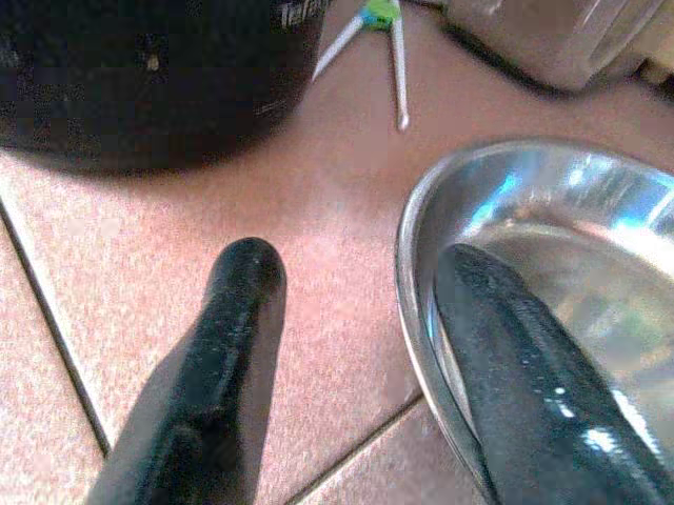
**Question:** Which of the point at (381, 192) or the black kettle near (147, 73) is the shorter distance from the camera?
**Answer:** black kettle near (147, 73)

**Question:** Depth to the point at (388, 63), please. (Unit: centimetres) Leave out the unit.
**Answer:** 24.6

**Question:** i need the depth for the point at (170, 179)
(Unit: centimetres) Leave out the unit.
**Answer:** 15.9

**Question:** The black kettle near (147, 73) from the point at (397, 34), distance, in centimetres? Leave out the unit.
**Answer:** 18.8

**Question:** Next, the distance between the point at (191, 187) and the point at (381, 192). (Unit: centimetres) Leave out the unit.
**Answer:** 7.6

